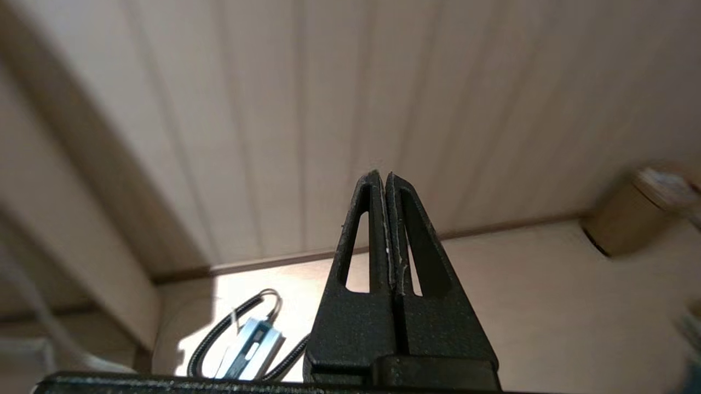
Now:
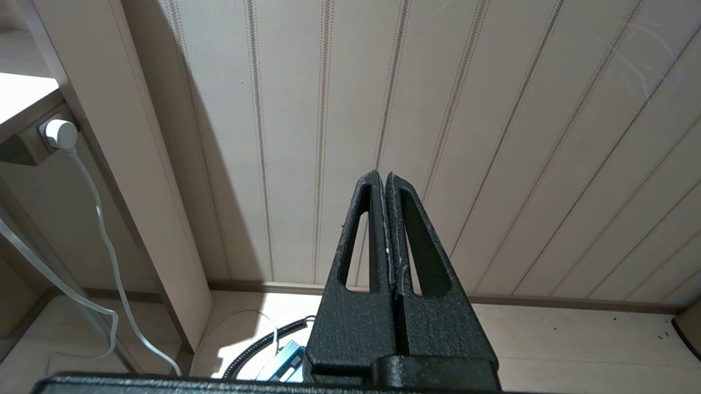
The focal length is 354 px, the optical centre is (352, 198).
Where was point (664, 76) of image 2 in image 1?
[556, 13]
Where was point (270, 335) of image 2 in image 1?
[229, 316]
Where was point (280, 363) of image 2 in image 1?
[244, 341]
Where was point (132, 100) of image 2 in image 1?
[0, 105]
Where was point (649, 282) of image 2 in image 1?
[562, 199]
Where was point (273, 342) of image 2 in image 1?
[233, 323]
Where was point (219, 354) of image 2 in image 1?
[179, 347]
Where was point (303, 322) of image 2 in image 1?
[260, 296]
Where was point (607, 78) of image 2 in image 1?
[508, 20]
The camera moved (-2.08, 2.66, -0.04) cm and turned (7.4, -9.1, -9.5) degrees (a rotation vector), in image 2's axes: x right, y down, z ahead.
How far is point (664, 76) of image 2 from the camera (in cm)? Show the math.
Match in image 1: (556, 13)
Lens distortion: small
With the camera's turn undone = (556, 13) rotated by (-7.4, 9.1, 9.5) degrees = (652, 92)
Shift in y = 92 - 76 = 16 px
Pixels from centre = 92 - 198 = -106 px
Depth = (focal length · move down - pixels from centre · move ahead) / shift = (354 · 2.66 - (-106) · (-0.04)) / 16 = (941.64 - 4.24) / 16 = 937.4 / 16 = 58.6 cm
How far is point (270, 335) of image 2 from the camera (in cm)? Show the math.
Match in image 1: (229, 316)
Lens distortion: small
With the camera's turn undone = (229, 316) rotated by (-7.4, 9.1, 9.5) degrees = (263, 344)
Shift in y = 344 - 335 = 9 px, too small to triangulate
Depth by eye ≈ 96.3 cm
